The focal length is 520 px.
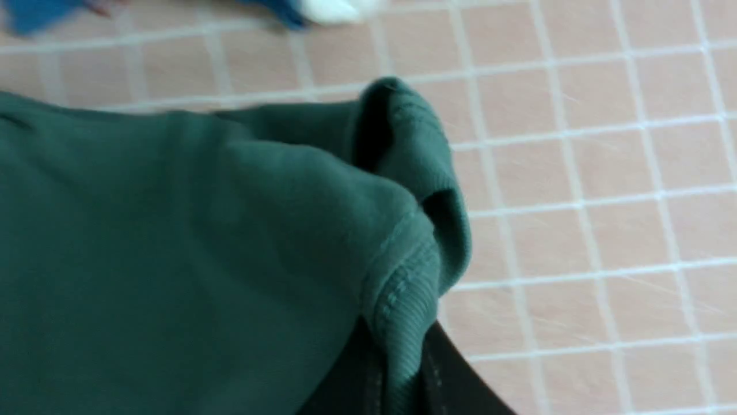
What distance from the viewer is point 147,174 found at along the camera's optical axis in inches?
9.36

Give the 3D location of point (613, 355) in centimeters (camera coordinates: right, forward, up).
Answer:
(12.6, 28.3, -7.4)

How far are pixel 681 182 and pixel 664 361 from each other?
0.097 m

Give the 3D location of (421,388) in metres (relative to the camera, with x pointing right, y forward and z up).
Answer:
(0.007, 0.086, -0.028)

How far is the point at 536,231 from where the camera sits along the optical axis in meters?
0.282

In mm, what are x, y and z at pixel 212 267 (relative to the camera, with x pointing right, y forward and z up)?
(-72, 226, -21)

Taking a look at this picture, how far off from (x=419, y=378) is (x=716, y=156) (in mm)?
271

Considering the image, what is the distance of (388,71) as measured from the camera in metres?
0.278

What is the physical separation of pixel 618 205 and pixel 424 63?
0.426 feet

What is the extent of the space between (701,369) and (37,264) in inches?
13.31

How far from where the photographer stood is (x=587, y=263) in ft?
0.929

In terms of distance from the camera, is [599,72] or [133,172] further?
[599,72]

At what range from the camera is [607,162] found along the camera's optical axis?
28.3 cm

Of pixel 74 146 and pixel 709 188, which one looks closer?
pixel 74 146

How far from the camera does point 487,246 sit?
28.2 cm

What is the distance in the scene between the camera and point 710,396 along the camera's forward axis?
0.284 meters

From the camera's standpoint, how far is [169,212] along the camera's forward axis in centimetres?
23.2

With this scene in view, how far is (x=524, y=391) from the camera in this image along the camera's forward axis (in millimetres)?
282

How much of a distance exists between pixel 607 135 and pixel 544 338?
0.115 m

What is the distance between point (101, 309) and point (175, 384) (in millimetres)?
48

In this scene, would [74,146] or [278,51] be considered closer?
[74,146]
